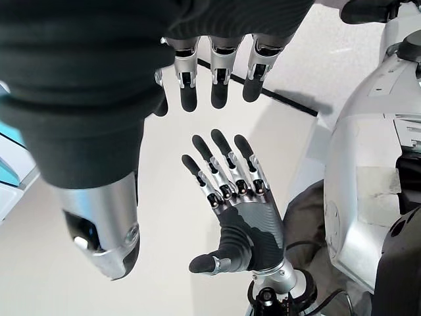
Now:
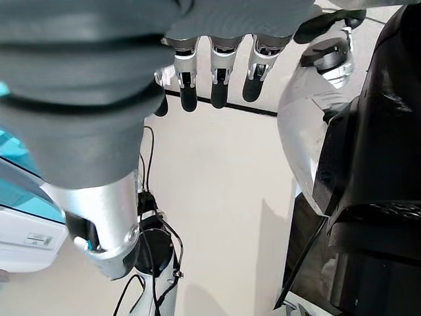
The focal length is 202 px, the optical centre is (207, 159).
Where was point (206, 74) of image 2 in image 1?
hidden
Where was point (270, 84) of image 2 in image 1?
[292, 63]
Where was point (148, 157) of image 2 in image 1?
hidden
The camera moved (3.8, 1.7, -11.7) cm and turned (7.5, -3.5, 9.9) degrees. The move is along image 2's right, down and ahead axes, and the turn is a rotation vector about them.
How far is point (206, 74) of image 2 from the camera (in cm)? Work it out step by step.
Same point in image 1: hidden, so can't triangulate
Depth by eye ≈ 106.7 cm
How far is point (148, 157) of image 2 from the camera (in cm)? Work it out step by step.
Same point in image 1: hidden, so can't triangulate
Depth by eye ≈ 97.3 cm
